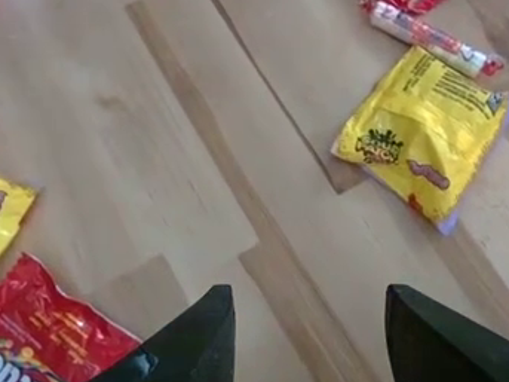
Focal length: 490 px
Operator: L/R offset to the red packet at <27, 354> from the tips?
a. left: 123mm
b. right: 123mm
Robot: a. left: 123mm
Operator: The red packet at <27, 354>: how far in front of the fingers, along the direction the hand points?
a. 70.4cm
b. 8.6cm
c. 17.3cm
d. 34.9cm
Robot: b. 8.6cm
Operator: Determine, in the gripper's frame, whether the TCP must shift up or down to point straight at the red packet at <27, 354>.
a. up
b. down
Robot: b. down
